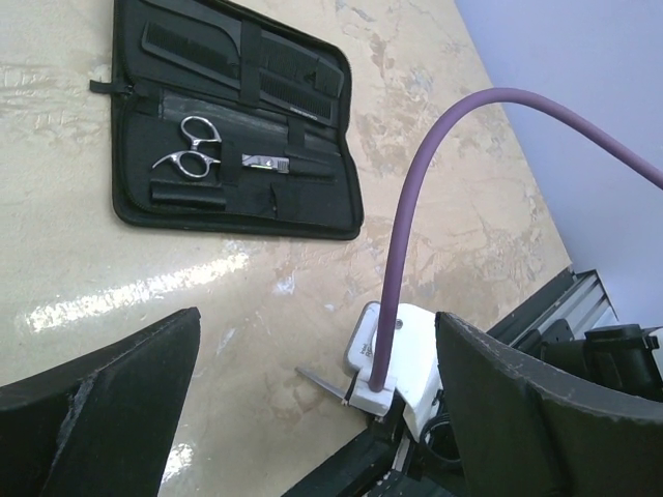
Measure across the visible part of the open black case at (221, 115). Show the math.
Real size ≈ 22.0 cm
Opposite edges: (111, 109), (348, 124)
Size in the image = √((348 − 111)² + (124 − 109)²) = 237 px
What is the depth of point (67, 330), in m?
0.241
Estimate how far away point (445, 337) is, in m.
0.131
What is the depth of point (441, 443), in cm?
23.5
